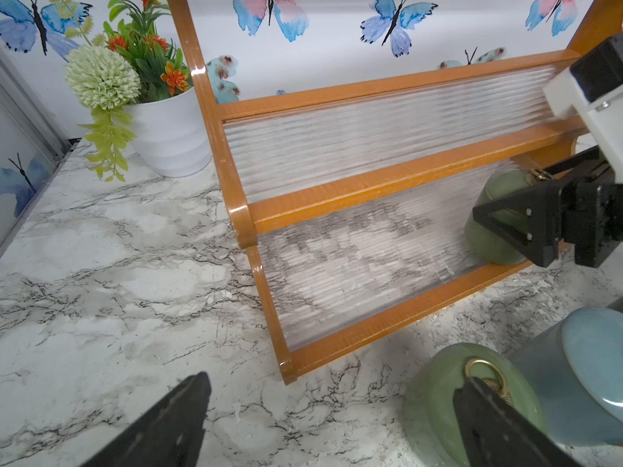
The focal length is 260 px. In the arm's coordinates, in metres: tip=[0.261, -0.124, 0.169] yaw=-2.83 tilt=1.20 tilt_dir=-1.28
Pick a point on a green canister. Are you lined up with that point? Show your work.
Green canister: at (460, 362)
Going straight down, the gripper lands at: (319, 442)
Gap right in the picture ≈ 0.092 m
Gap up in the picture ≈ 0.034 m
Picture right, in the arm's axes = (cos(yaw), sin(yaw)) = (cos(-2.83), sin(-2.83)) = (-0.952, -0.307)
Picture up, in the arm's axes = (-sin(yaw), cos(yaw)) = (0.307, -0.952)
Move = gap right × picture right + gap up × picture up = 0.092 × (-0.952, -0.307) + 0.034 × (0.307, -0.952) = (-0.077, -0.061) m
Target = tip + move = (0.261, -0.124) + (-0.077, -0.061) = (0.184, -0.185) m
Length of the move = √((-0.077)² + (-0.061)²) = 0.098 m
Lined up (within 0.02 m)? 0.098 ≥ 0.02, so no
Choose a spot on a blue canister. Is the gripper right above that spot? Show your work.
Blue canister: at (613, 383)
Going straight down, the gripper lands at: (319, 442)
Gap right in the picture ≈ 0.183 m
Gap up in the picture ≈ 0.020 m
Picture right, in the arm's axes = (cos(yaw), sin(yaw)) = (cos(-2.83), sin(-2.83)) = (-0.952, -0.307)
Picture up, in the arm's axes = (-sin(yaw), cos(yaw)) = (0.307, -0.952)
Move = gap right × picture right + gap up × picture up = 0.183 × (-0.952, -0.307) + 0.020 × (0.307, -0.952) = (-0.168, -0.075) m
Target = tip + move = (0.261, -0.124) + (-0.168, -0.075) = (0.093, -0.199) m
Length of the move = √((-0.168)² + (-0.075)²) = 0.184 m
Lined up (within 0.02 m)? 0.184 ≥ 0.02, so no
